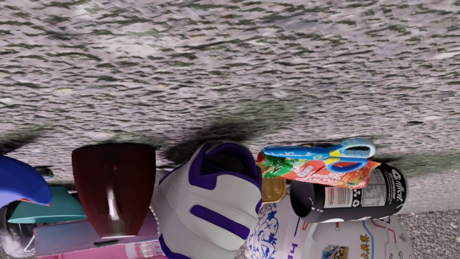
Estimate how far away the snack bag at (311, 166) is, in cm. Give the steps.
Edge pixels: (257, 163), (380, 163)
True size ≈ 14.6 cm
Size in the image = 380 - 257 = 123 px
Focal length ≈ 570 px
Depth = focal length × true size / size in the image = 570 × 14.6 / 123 = 67.7 cm
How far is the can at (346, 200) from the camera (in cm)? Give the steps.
Edge pixels: (292, 208), (407, 185)
True size ≈ 16.3 cm
Size in the image = √((407 - 292)² + (208 - 185)²) = 117 px
Depth = focal length × true size / size in the image = 570 × 16.3 / 117 = 79.4 cm
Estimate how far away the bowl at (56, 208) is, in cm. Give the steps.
Edge pixels: (8, 220), (85, 213)
True size ≈ 11.6 cm
Size in the image = √((85 - 8)² + (220 - 213)²) = 77 px
Depth = focal length × true size / size in the image = 570 × 11.6 / 77 = 85.9 cm
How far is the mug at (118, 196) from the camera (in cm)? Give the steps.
Edge pixels: (113, 143), (113, 238)
True size ≈ 9.5 cm
Size in the image = 238 - 143 = 95 px
Depth = focal length × true size / size in the image = 570 × 9.5 / 95 = 57.0 cm
